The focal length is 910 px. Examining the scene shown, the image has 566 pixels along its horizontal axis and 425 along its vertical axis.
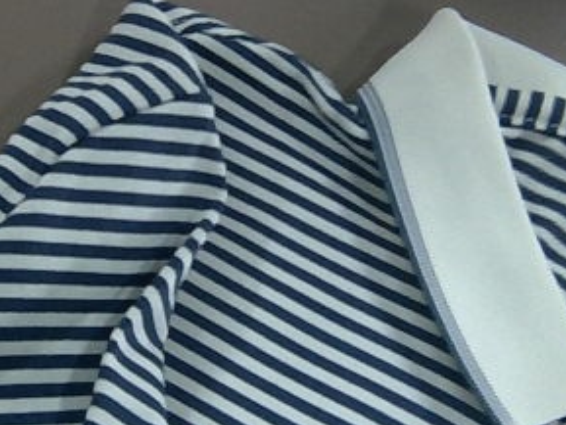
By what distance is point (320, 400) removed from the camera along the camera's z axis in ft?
0.747

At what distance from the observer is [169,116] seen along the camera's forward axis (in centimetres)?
23.5

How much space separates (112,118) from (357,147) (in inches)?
2.76

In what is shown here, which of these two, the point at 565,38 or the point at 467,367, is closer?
the point at 467,367

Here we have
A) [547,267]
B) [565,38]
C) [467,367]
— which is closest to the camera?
[467,367]

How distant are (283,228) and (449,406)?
2.44 inches

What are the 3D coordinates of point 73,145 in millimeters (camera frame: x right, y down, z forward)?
(-52, -17, 224)

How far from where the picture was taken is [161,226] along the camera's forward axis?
0.225 metres

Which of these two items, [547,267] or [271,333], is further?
[547,267]

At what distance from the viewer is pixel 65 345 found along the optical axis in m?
0.207

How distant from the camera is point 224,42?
0.816ft

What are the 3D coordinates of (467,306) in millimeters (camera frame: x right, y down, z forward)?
(48, 25, 251)

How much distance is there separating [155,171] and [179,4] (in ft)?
0.185

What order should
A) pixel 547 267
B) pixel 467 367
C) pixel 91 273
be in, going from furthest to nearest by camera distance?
pixel 547 267
pixel 467 367
pixel 91 273

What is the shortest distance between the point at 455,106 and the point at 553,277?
54mm

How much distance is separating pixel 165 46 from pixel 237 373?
0.288 feet

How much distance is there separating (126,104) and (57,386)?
2.93 inches

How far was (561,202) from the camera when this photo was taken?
0.282 meters

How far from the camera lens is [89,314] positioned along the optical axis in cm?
21.2

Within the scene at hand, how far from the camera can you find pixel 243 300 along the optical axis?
23.2 cm

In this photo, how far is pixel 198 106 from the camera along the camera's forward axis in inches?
9.39

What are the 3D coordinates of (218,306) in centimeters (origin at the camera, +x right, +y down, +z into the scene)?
(-1.6, 2.4, 22.9)
